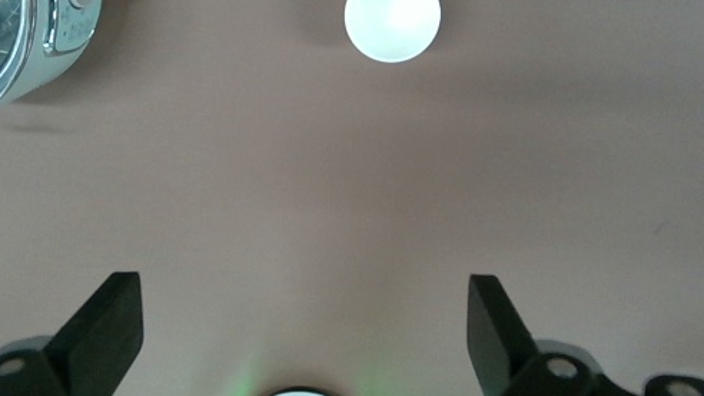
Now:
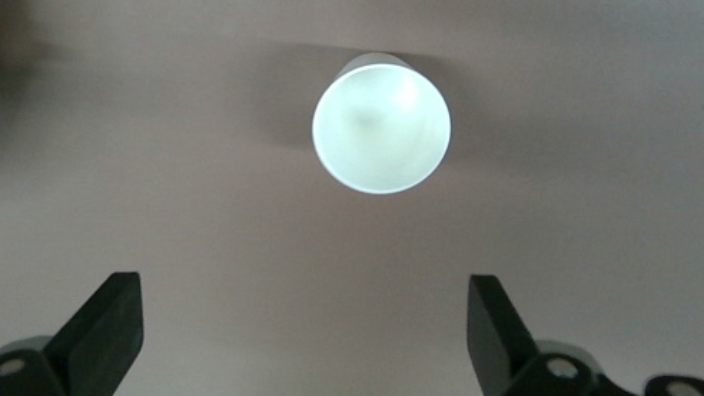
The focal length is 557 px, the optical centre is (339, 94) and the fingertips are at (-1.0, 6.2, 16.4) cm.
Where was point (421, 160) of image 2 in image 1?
[421, 37]
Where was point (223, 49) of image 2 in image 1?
out of view
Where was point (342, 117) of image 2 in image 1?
[362, 7]
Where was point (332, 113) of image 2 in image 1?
[355, 5]
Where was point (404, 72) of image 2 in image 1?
out of view
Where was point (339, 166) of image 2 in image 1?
[361, 42]
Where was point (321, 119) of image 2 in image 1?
[347, 9]
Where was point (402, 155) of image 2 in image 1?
[406, 33]
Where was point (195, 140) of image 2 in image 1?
[252, 43]
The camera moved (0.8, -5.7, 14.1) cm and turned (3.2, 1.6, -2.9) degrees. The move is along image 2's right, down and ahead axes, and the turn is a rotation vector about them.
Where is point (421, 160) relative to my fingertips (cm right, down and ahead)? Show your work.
In image 1: (421, 37)
Lens distortion: small
With the camera's turn undone = (421, 37) rotated by (-3.2, -1.6, 2.9) degrees = (407, 72)
Disparity in y = 72 − 160 = -88 px
Pixels from centre = 72 − 94 = -22 px
Depth = (focal length × move down − pixels from centre × move ahead) / disparity = (557 × (-5.7) − (-22) × 14.1) / (-88) = (-3174.9 − (-310.2)) / (-88) = -2864.7 / (-88) = 32.6 cm
Right of the camera = (x − centre x) × depth / focal length = (421 − 339) × 32.6 / 557 = 4.8 cm
Down from the camera = (y − centre y) × depth / focal length = (160 − 94) × 32.6 / 557 = 3.9 cm
From the fingertips = (right, down, depth) − fingertips = (4.8, 3.9, 32.6) − (-1.0, 6.2, 16.4) = (5.8, -2.3, 16.2) cm
If I closed now, would that point be between the fingertips? no
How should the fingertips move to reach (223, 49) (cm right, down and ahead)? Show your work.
In image 1: out of view, so can't triangulate
Depth ≈ 38.6 cm
Right of the camera = (x − centre x) × depth / focal length = (223 − 339) × 38.6 / 557 = -8.0 cm
Down from the camera = (y − centre y) × depth / focal length = (49 − 94) × 38.6 / 557 = -3.1 cm
From the fingertips = (right, down, depth) − fingertips = (-8.0, -3.1, 38.6) − (-1.0, 6.2, 16.4) = (-7.0, -9.3, 22.2) cm
If I closed now, would that point be between the fingertips? no
